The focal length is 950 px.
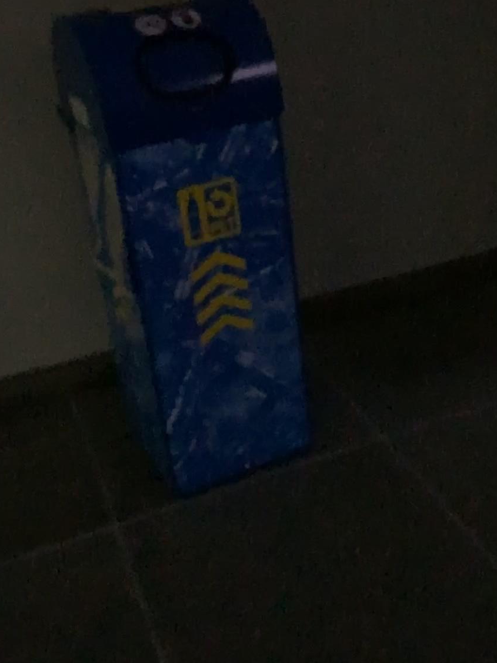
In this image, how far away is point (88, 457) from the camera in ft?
7.98

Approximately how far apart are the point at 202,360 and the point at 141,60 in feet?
2.18

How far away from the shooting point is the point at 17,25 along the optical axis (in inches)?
91.6

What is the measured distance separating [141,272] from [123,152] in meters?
0.26

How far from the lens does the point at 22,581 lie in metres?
2.05

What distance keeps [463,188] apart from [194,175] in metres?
1.31

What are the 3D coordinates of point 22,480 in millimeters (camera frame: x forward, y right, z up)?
(2382, -554, -361)

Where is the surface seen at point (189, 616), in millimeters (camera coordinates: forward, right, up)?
(1903, -114, -556)

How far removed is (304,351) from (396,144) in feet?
2.26

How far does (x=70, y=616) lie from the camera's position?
194 cm

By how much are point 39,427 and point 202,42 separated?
1.19 m

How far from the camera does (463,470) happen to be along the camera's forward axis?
219 centimetres

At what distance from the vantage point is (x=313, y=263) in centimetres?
289

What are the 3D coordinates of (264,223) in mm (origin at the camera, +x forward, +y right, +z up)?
(2025, 35, 231)

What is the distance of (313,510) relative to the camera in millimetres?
2136

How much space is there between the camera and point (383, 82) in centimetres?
271

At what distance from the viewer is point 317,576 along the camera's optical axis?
1.95 m
